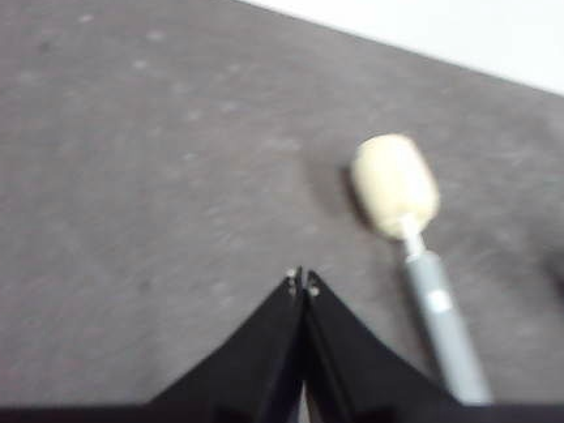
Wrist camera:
From where the camera is, is the point at [388, 350] the more distant one compared to the point at [354, 302]? Answer yes or no. no
Compared with the brush near [413, 251], is the point at [362, 368] closer to the camera? Answer yes or no. yes
How far is the point at [404, 283] from where the picture was taken? Report lengths in inches. Tell me briefly. 15.6 inches from the camera.
I'd like the distance from the camera to the point at [15, 159]. Report lengths in inches. Tell me briefly. It's 13.9 inches away.
